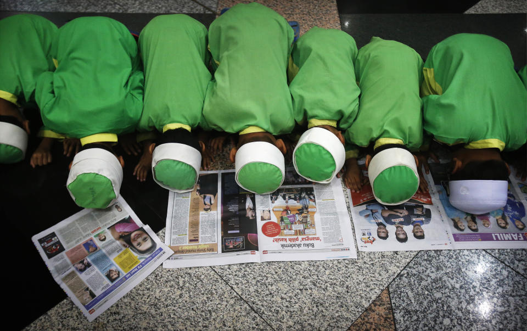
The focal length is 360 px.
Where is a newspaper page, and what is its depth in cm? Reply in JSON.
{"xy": [244, 220], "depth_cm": 112.6}
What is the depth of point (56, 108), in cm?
104.4
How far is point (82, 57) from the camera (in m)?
1.08
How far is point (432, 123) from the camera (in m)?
1.08
